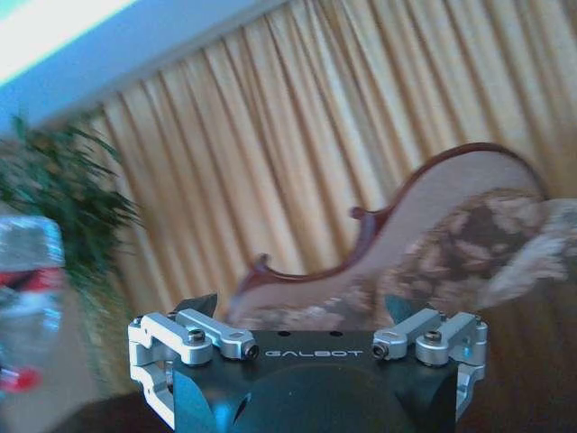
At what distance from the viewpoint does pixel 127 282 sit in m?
2.72

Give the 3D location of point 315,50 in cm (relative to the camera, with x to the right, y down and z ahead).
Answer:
(19.5, -107.5, 223.8)

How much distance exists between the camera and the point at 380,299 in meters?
1.50

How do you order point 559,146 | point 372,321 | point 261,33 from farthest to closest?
point 261,33, point 559,146, point 372,321

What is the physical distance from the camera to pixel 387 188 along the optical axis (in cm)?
219.5

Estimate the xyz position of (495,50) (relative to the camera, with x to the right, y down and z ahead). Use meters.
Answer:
(1.214, -0.966, 2.013)

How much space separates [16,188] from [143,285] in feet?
3.65

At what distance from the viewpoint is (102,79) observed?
2277 mm

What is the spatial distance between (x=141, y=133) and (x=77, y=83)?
0.52 metres

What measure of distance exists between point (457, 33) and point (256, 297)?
1.92 m

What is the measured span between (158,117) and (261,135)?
80.4 centimetres

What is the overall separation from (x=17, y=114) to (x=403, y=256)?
2.47m

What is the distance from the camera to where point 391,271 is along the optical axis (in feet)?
4.99

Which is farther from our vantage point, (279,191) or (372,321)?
(279,191)

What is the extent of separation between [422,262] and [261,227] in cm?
125.8

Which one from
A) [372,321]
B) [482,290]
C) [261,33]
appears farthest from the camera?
[261,33]

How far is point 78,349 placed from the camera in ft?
8.88

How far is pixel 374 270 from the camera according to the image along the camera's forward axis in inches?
66.63

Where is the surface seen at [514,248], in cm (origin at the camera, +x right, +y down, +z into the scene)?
(85.9, 11.1, 130.8)

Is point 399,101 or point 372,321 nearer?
point 372,321

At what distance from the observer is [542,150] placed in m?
2.00

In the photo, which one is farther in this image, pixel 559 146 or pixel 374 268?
pixel 559 146

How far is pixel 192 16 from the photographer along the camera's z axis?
1.96m
